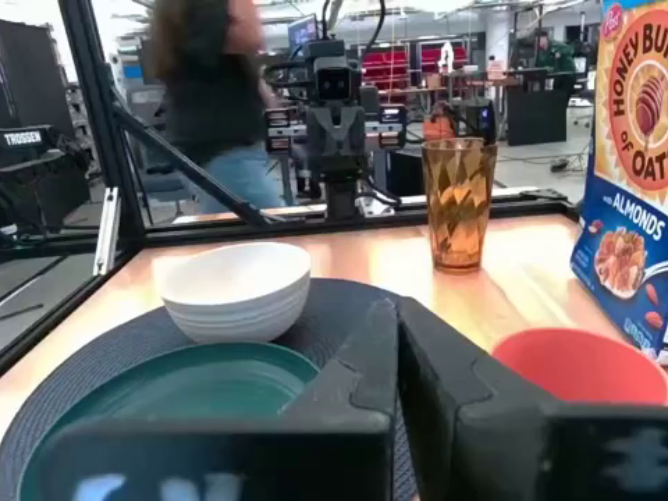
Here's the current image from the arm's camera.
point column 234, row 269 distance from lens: 0.51 m
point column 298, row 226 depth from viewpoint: 0.78 m
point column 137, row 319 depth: 0.52 m
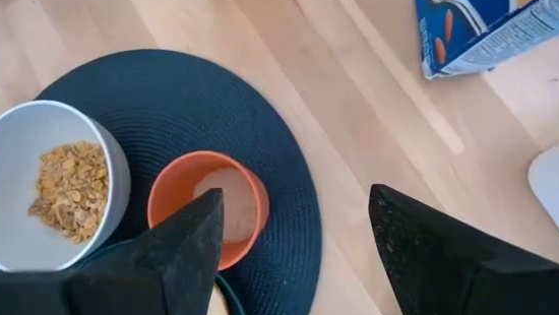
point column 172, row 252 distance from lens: 0.07 m
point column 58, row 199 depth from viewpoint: 0.31 m
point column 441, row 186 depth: 0.30 m
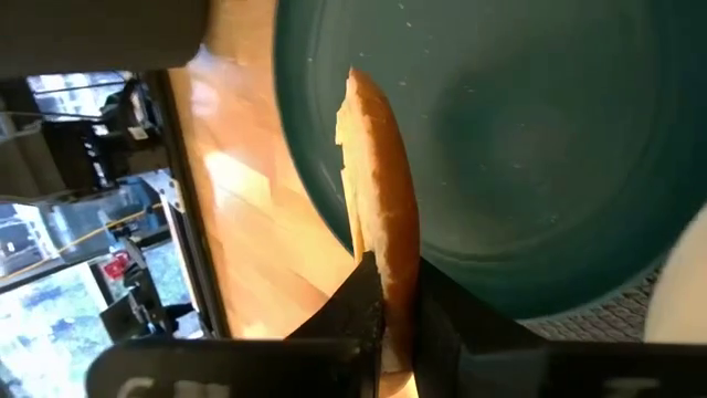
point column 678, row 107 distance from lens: 0.10 m
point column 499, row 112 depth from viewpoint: 0.14 m
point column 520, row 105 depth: 0.14 m
